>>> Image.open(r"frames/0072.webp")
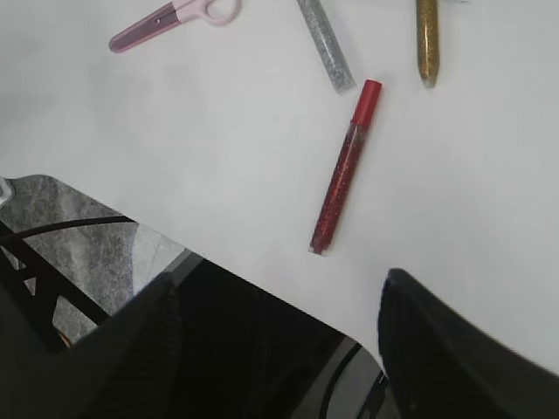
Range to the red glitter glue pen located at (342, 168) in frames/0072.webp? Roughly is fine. I'd estimate 12 inches.
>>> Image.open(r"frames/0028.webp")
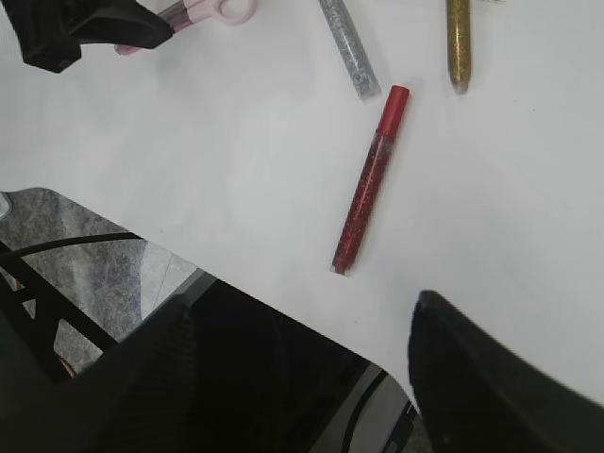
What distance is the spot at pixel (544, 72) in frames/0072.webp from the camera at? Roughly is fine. Close to 11 inches.
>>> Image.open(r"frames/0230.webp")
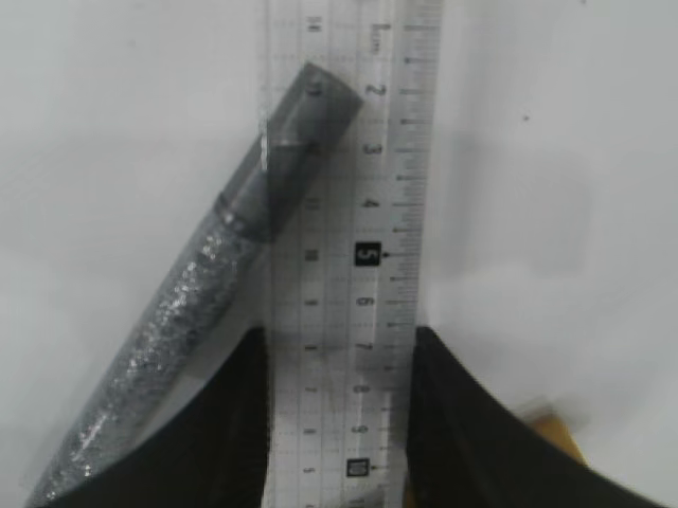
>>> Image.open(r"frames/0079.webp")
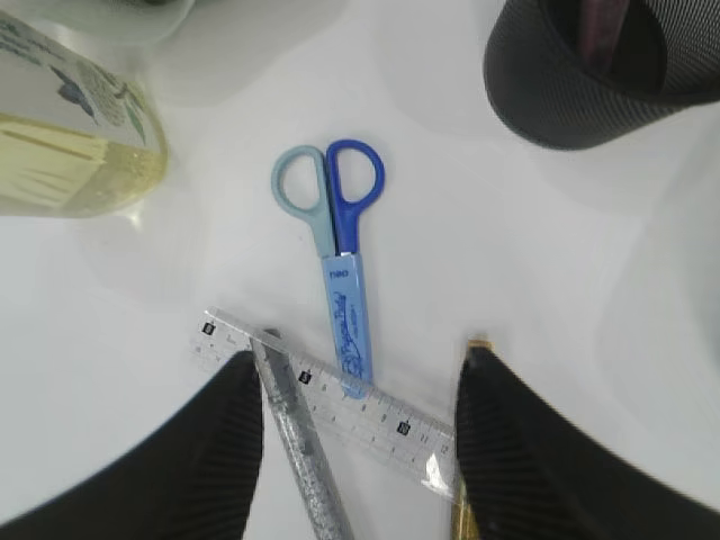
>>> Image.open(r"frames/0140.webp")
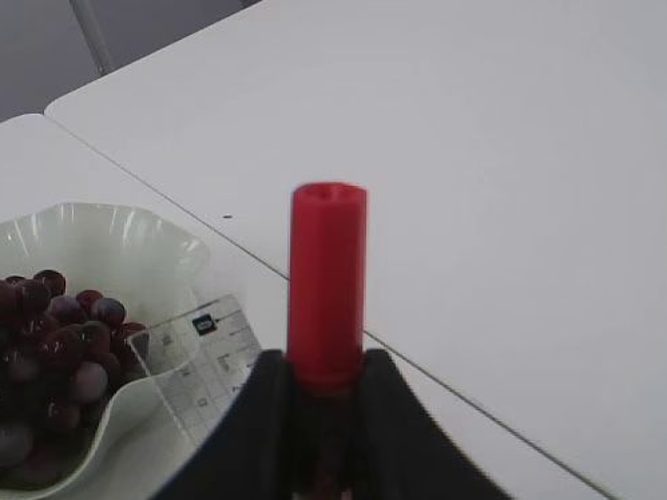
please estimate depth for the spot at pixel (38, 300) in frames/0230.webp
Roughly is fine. That's 4 inches.
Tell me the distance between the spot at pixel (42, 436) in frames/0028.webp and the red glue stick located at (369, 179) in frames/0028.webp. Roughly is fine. Looks like 10 inches.
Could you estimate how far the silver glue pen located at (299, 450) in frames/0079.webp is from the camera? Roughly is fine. About 10 inches.
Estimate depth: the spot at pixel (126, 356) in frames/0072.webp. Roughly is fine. Close to 3 inches.
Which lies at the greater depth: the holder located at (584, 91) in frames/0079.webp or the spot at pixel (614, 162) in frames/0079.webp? The spot at pixel (614, 162) in frames/0079.webp lies farther out.
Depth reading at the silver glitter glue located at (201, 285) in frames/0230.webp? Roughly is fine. 4 inches, roughly.
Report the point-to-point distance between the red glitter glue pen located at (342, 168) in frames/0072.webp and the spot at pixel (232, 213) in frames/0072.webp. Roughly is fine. Around 4 inches, point to point.
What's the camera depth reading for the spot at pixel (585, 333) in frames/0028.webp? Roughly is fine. The spot at pixel (585, 333) in frames/0028.webp sits about 11 inches away.
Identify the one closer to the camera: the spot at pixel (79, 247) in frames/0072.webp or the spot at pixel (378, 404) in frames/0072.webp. The spot at pixel (378, 404) in frames/0072.webp, by the look of it.
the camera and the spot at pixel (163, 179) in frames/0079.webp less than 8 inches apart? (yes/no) no
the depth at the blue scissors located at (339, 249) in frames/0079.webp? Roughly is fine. It's about 10 inches away.
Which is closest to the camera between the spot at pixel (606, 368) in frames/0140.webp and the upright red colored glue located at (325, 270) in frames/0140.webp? It looks like the upright red colored glue located at (325, 270) in frames/0140.webp is nearer.
